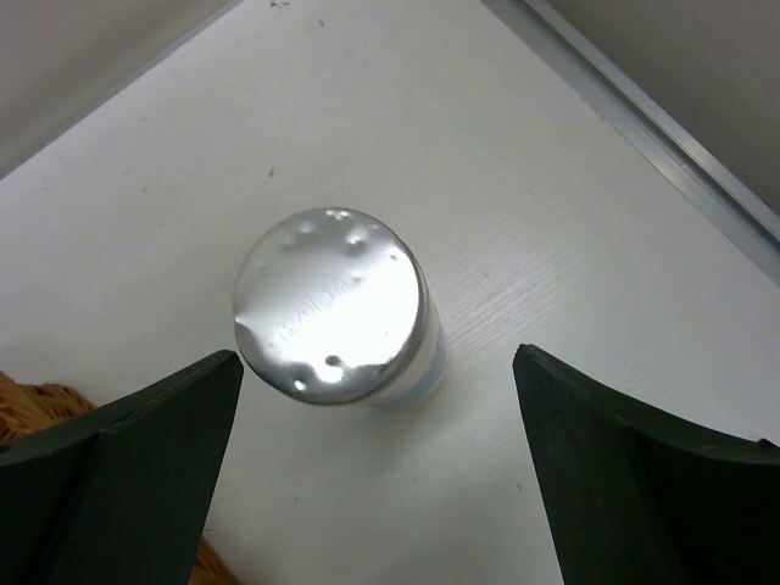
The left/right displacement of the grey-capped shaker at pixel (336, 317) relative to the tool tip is 0.011 m left.
